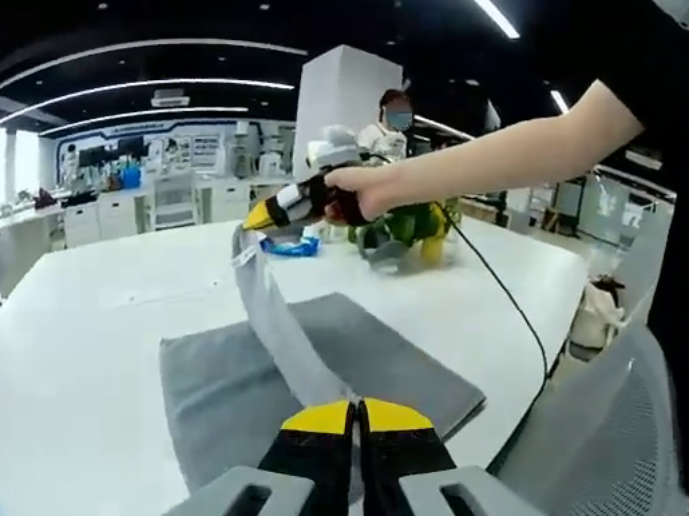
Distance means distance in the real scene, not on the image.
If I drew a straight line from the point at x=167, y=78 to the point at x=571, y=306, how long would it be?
~5886mm
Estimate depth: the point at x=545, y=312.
~558mm
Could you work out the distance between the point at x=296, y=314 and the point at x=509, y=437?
~394mm
